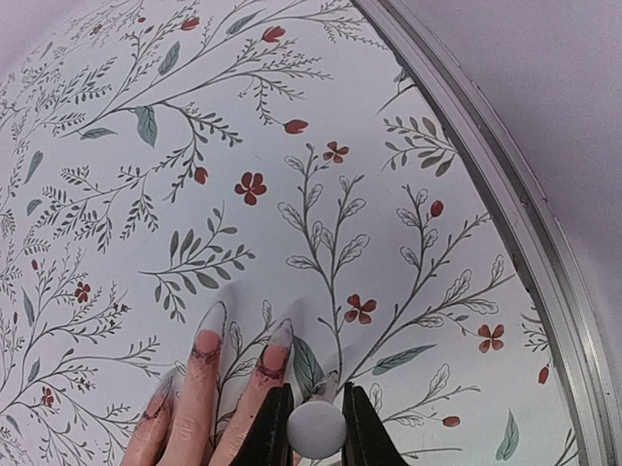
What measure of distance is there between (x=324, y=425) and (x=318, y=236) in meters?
0.095

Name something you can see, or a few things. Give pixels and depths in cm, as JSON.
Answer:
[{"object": "cap", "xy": [316, 424], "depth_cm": 6.9}, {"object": "nails", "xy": [211, 317], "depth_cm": 13.8}]

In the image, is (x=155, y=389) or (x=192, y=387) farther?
(x=155, y=389)

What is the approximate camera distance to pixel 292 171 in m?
0.161

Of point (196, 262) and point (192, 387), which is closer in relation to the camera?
point (192, 387)

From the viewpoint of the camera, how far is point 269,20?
7.42 inches

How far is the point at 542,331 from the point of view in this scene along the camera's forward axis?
4.89 inches

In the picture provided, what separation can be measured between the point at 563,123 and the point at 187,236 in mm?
213

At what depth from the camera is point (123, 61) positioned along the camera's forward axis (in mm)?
208

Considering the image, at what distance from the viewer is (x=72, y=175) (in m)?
0.192

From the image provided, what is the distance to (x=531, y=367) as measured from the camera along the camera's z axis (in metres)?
0.122

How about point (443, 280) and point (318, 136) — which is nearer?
point (443, 280)

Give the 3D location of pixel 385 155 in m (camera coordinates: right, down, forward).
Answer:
(0.035, -0.037, 0.155)

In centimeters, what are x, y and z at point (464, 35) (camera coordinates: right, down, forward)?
(10.3, -13.3, 18.2)

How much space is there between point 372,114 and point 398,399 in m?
0.138

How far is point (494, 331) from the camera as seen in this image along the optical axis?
0.129 meters

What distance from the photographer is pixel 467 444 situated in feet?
0.393

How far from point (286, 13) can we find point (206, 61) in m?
0.062
